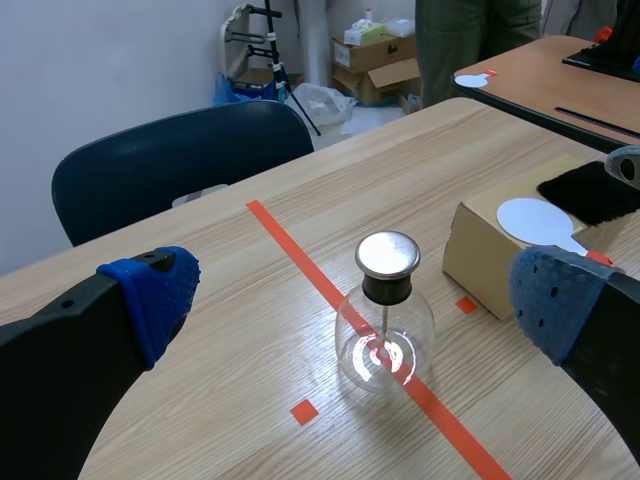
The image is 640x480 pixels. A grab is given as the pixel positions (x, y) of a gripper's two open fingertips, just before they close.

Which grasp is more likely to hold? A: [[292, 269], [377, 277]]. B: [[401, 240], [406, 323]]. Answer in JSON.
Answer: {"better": "B", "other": "finger_hits_object"}

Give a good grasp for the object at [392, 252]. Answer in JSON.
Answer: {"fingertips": [[342, 273], [429, 282]]}

